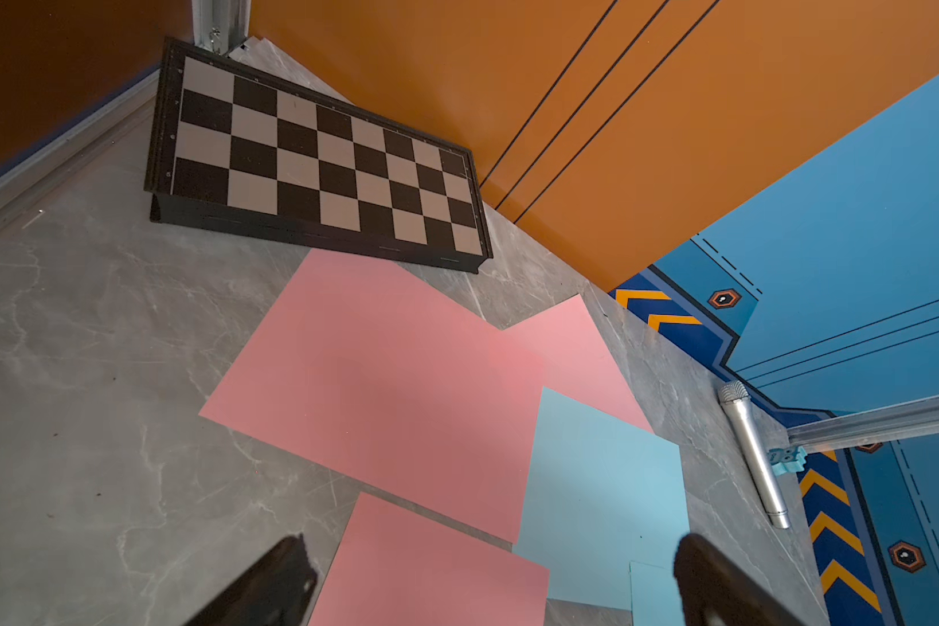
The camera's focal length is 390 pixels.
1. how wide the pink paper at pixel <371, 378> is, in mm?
204mm
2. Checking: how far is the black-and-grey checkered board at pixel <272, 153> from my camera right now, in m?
0.350m
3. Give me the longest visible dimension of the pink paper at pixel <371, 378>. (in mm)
293mm
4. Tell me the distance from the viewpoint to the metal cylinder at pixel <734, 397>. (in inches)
26.8in
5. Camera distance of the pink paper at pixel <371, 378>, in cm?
36.4cm
